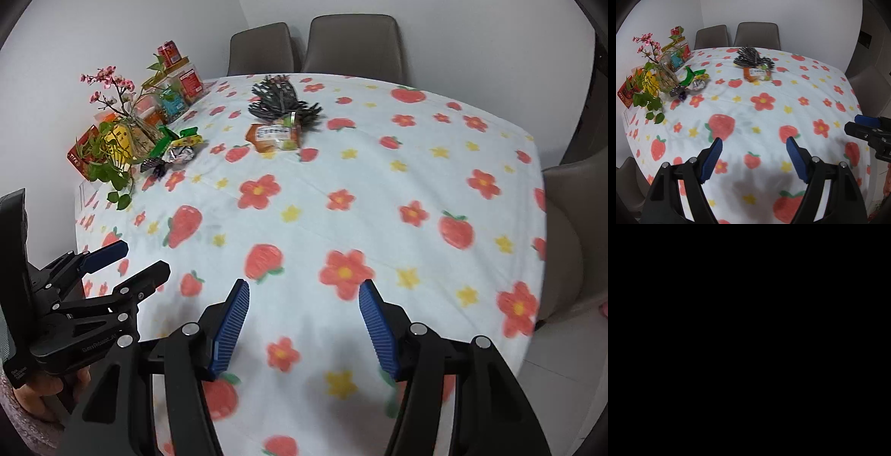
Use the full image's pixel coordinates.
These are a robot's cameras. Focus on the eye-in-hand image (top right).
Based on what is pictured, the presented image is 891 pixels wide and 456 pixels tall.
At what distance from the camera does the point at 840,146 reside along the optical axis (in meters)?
0.198

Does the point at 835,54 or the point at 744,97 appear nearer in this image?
the point at 744,97

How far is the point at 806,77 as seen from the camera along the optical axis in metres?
0.368

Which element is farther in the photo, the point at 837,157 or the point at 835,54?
the point at 835,54

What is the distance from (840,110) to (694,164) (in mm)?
400

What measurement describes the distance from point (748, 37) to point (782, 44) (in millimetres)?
349

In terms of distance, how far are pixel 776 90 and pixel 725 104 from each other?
0.527ft

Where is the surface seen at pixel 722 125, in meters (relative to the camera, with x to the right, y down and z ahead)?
(-0.077, 0.034, 0.251)

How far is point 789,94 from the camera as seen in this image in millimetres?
309

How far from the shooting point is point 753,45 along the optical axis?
2.790 feet

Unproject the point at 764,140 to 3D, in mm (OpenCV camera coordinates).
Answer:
(23, 62, 228)

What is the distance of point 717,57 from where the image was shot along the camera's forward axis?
0.499m

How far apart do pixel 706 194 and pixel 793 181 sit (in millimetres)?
183

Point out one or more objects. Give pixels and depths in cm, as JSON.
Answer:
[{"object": "crumpled silver wrapper", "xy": [698, 84], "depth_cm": 29.8}, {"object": "strawberry-print tablecloth", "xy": [764, 120], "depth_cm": 25.7}, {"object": "green wrapper", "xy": [692, 76], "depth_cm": 27.6}]

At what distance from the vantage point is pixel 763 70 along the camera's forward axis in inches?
13.18

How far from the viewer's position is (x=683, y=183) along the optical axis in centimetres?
15.9

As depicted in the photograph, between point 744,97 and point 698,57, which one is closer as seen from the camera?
point 744,97

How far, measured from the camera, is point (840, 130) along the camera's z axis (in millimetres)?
226
